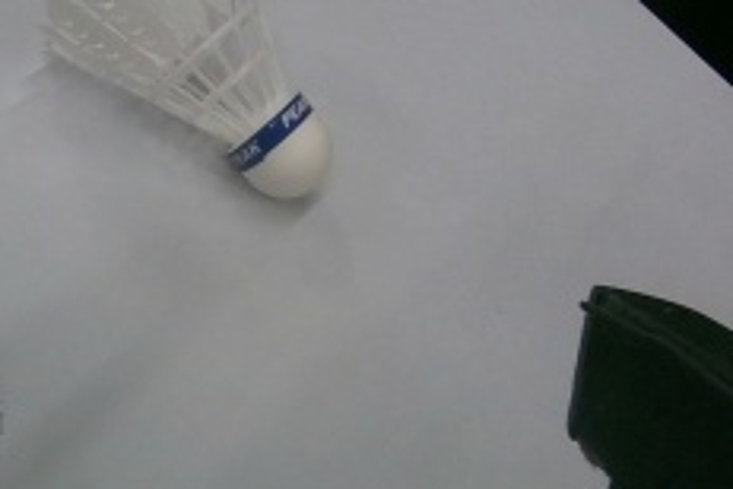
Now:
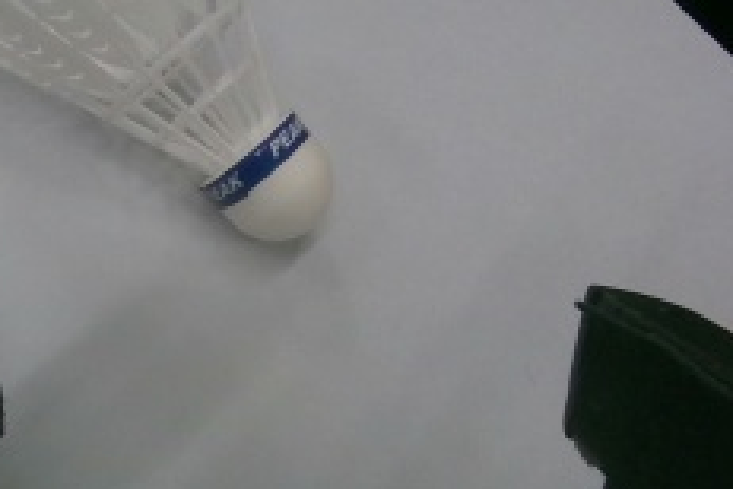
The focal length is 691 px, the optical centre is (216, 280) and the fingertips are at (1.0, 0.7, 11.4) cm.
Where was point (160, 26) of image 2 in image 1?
[195, 25]
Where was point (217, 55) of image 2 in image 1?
[239, 46]
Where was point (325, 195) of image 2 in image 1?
[326, 160]
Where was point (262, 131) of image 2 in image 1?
[275, 107]
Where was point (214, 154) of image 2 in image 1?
[236, 126]
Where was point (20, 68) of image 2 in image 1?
[81, 59]
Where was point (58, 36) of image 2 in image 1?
[117, 33]
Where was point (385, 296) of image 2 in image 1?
[377, 246]
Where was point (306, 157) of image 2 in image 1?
[309, 128]
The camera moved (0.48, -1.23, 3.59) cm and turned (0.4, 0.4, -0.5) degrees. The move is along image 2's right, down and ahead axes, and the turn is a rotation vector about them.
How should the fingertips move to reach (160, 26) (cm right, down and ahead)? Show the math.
In image 1: (195, 25)
Lens distortion: small
Corrected for the turn = (195, 25) rotated by (-0.4, -0.4, 0.5) degrees = (192, 30)
Disparity in x = 192 - 160 = 32 px
Pixels from centre = 192 - 216 = -24 px
Depth = (focal length * move right - pixels from centre * move ahead) / disparity = (691 * 0.48 - (-24) * 3.59) / 32 = (331.68 - (-86.16)) / 32 = 417.84 / 32 = 13.1 cm
Right of the camera = (x - centre x) * depth / focal length = (160 - 216) * 13.1 / 691 = -1.1 cm
Down from the camera = (y - centre y) * depth / focal length = (26 - 280) * 13.1 / 691 = -4.8 cm
From the fingertips = (right, down, depth) - fingertips = (-1.1, -4.8, 13.1) - (1.0, 0.7, 11.4) = (-2.1, -5.5, 1.7) cm
Between the fingers? no
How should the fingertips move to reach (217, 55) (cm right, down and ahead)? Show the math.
In image 1: (239, 46)
Lens distortion: small
Corrected for the turn = (239, 46) rotated by (-0.4, -0.4, 0.5) degrees = (236, 52)
Disparity in x = 236 - 217 = 19 px
Pixels from centre = 236 - 216 = 20 px
Depth = (focal length * move right - pixels from centre * move ahead) / disparity = (691 * 0.48 - 20 * 3.59) / 19 = (331.68 - 71.8) / 19 = 259.88 / 19 = 13.7 cm
Right of the camera = (x - centre x) * depth / focal length = (217 - 216) * 13.7 / 691 = 0.0 cm
Down from the camera = (y - centre y) * depth / focal length = (55 - 280) * 13.7 / 691 = -4.5 cm
From the fingertips = (right, down, depth) - fingertips = (0.0, -4.5, 13.7) - (1.0, 0.7, 11.4) = (-1.0, -5.2, 2.3) cm
Between the fingers? no
